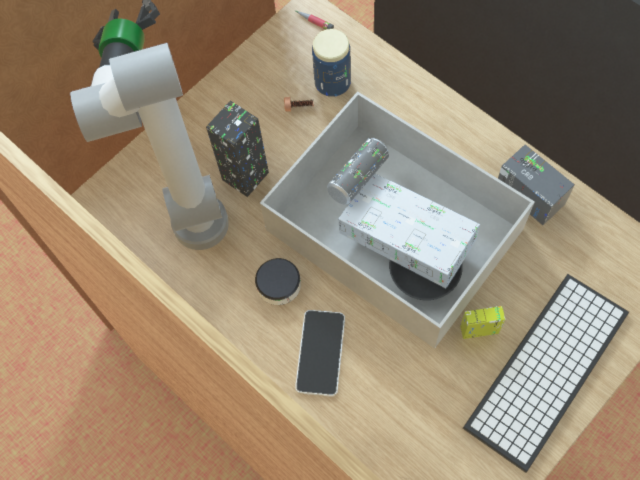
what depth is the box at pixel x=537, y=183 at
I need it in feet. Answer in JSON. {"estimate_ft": 5.4}
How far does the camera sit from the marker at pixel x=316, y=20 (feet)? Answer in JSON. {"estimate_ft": 6.2}
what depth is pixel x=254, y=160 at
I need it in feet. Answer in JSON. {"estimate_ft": 5.5}
